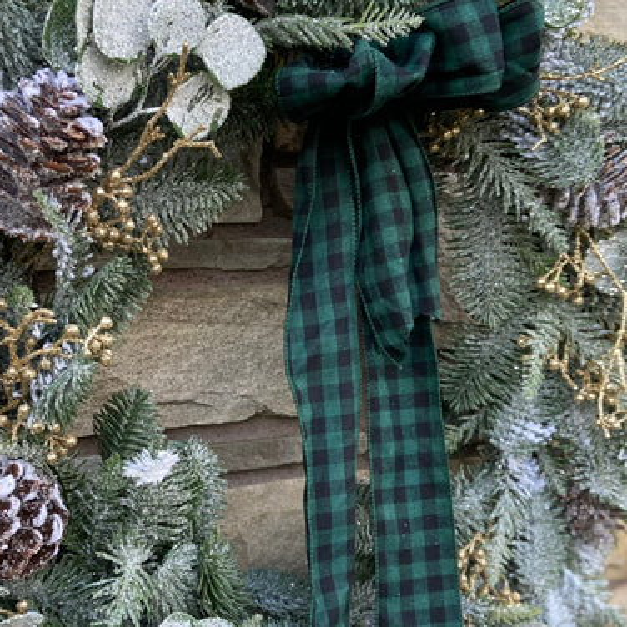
So how far away from us is the green and black buffalo plaid ribbon located at (391, 366) in this picture?

68.6 cm

So how far away from us is the pine cone located at (34, 154) in this picture?

59.9 cm

